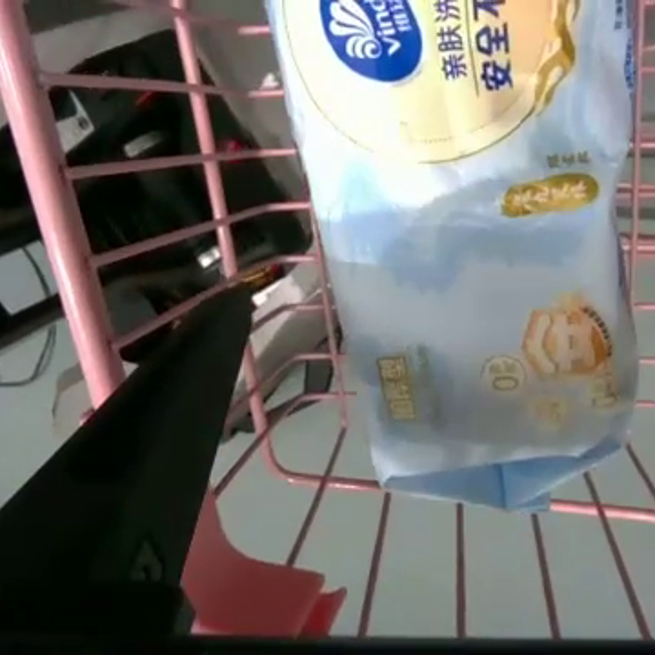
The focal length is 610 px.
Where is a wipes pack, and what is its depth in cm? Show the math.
Position in the image: (470, 273)
Edge pixels: (326, 257), (620, 253)
Apparent size = sqrt((620 - 326)^2 + (257 - 253)^2) = 294 px
Real size ≈ 6.9 cm
Depth = focal length * real size / apparent size = 610 * 6.9 / 294 = 14.3 cm
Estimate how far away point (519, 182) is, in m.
0.133
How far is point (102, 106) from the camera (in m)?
0.743
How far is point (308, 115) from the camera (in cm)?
13.8
